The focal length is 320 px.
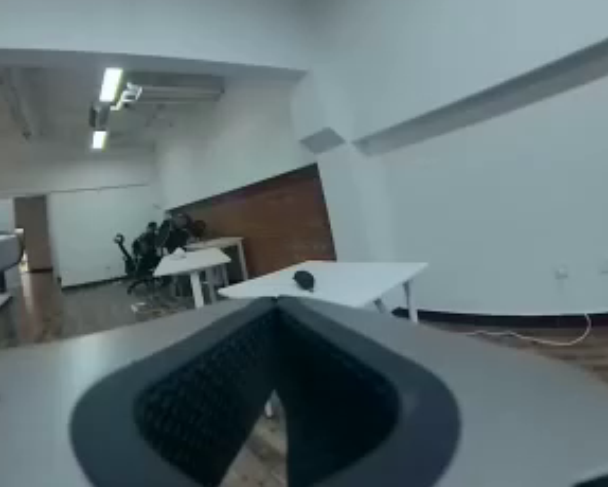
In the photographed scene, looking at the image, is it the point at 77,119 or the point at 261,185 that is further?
the point at 77,119

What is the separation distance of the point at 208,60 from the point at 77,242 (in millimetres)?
5559

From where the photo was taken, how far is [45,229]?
6.088 meters

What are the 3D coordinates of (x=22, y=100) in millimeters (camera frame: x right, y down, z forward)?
(-4243, -1804, 3422)

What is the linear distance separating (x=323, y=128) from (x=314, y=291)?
1.501 m

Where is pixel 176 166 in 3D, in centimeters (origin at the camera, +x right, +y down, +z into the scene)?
(-237.4, -134.6, 556.6)

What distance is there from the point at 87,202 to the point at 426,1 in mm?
6606

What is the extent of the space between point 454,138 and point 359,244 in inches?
43.01

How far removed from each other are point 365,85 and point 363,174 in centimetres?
71.2

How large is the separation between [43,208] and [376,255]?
7189mm

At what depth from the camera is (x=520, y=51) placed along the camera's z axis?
1.370 meters

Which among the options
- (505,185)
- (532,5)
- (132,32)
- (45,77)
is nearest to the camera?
(532,5)

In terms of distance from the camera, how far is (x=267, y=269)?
4.081 metres

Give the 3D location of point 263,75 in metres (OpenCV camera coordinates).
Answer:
(-0.315, -1.310, 2.255)

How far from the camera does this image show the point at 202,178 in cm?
484.0

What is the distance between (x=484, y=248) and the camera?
2045 mm

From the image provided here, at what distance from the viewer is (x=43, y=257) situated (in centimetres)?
617.7

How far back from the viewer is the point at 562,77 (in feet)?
4.471

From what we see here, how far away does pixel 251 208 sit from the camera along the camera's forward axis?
13.417ft

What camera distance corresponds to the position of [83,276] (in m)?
5.756

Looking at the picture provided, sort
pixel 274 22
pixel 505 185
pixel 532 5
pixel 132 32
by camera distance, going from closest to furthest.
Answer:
pixel 532 5 < pixel 132 32 < pixel 505 185 < pixel 274 22

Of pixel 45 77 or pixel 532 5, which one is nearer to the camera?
pixel 532 5

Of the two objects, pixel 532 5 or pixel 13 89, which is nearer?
pixel 532 5
